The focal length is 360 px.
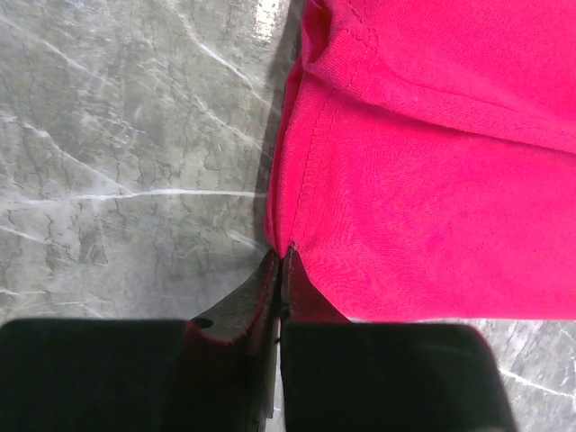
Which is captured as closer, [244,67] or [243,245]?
[244,67]

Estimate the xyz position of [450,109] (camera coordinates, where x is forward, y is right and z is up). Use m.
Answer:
(0.141, 0.062, 0.042)

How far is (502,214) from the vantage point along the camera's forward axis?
0.189 meters

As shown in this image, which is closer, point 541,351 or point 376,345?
point 376,345

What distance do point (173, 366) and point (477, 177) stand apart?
0.176 metres

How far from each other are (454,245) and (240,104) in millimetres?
129

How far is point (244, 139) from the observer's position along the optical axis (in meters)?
0.130

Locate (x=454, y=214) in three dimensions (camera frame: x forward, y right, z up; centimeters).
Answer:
(17.6, 7.9, 0.0)

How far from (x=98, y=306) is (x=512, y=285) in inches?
8.49

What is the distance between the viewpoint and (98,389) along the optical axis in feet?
0.098

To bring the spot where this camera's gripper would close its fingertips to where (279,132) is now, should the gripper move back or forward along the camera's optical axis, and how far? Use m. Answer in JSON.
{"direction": "back", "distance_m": 0.019}

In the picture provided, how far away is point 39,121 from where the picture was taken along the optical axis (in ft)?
0.355

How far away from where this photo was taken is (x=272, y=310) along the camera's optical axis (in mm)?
86

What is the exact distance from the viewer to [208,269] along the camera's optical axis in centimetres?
14.5

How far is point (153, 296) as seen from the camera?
5.59 inches

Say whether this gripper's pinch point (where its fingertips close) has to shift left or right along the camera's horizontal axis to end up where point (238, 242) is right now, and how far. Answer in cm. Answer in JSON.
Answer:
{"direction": "left", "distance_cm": 1.8}

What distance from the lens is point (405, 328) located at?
0.033 metres

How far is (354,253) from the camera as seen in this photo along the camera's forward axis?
162mm

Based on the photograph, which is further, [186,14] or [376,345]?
[186,14]

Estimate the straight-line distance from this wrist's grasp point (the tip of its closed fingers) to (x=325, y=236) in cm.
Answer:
2.1

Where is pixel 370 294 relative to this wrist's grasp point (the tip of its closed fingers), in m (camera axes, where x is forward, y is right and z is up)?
(0.026, 0.042, -0.021)

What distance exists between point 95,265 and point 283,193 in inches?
2.94

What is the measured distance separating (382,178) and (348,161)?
1.9 cm

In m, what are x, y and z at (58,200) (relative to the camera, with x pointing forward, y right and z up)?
(0.118, -0.080, 0.005)

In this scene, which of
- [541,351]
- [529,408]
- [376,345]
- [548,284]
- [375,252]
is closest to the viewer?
[376,345]

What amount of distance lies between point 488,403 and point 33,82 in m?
0.132

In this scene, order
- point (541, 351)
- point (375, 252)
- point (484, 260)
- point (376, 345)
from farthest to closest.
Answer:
point (541, 351) → point (484, 260) → point (375, 252) → point (376, 345)
